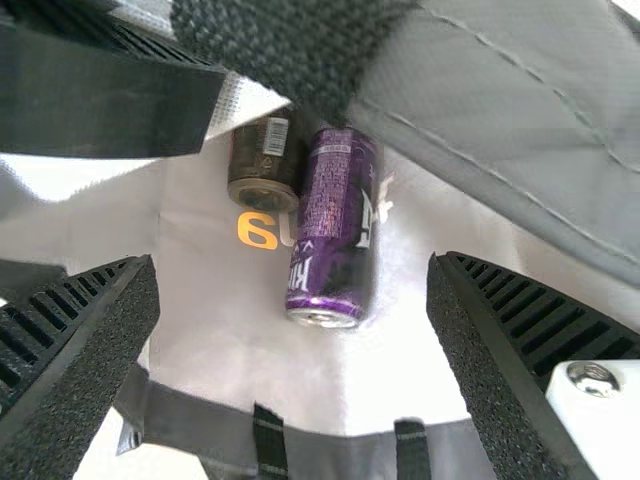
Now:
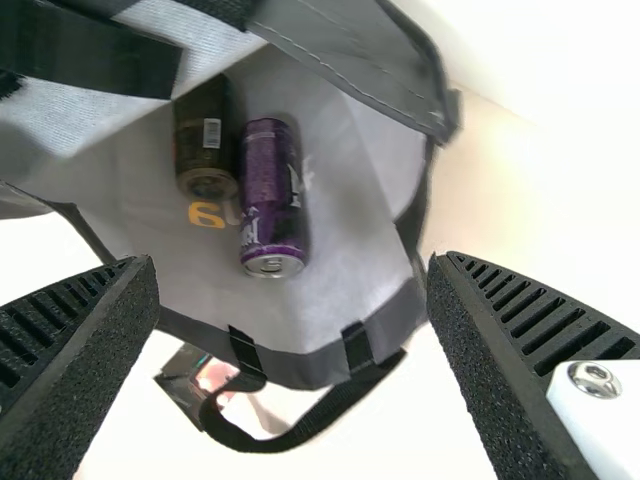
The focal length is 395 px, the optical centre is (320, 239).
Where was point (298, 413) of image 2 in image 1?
out of view
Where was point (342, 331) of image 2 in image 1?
[396, 423]
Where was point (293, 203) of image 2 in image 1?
[359, 243]
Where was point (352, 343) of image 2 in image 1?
[406, 446]
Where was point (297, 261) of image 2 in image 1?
[352, 319]
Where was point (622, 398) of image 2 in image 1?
on the gripper
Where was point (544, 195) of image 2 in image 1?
out of view
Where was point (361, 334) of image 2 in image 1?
[419, 440]
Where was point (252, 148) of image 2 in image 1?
[322, 163]
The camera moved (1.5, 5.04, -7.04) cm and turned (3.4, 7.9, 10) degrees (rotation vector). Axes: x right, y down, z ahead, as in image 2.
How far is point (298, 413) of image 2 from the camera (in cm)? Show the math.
Match in image 1: out of view, so can't triangulate
Depth ~ 33.3 cm
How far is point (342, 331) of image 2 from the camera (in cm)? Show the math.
Match in image 1: (396, 423)
Lens distortion: small
With the camera's turn undone = (396, 423) rotated by (-3.4, -7.9, -10) degrees = (375, 436)
Parallax in y = 436 - 331 = 105 px
Pixels from centre = 436 - 239 = 197 px
Depth = (focal length * move down - pixels from centre * move ahead) / parallax = (395 * 5.04 - 197 * (-7.04)) / 105 = (1990.8 - (-1386.88)) / 105 = 3377.68 / 105 = 32.2 cm
